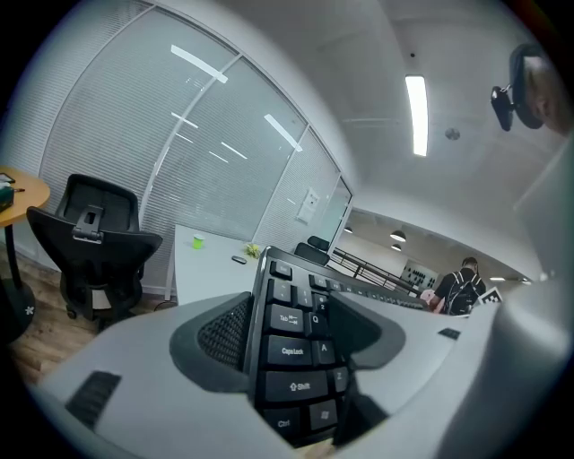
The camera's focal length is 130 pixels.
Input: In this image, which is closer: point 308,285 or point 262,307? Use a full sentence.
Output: The nearer to the camera, of point 308,285 and point 262,307, is point 262,307.
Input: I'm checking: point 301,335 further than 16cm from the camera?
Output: No
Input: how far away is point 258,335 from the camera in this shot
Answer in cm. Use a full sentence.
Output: From the lens, point 258,335 is about 6.7cm away.
